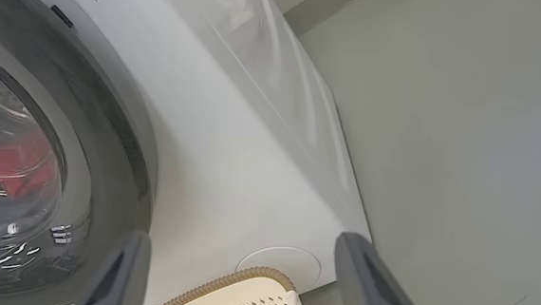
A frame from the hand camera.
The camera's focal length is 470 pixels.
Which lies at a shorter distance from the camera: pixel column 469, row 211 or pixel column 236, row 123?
Pixel column 236, row 123 is nearer the lens.
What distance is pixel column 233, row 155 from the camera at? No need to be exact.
Roughly 434 millimetres from the viewpoint.
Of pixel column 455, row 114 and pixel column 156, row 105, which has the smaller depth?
Pixel column 156, row 105 is closer to the camera.
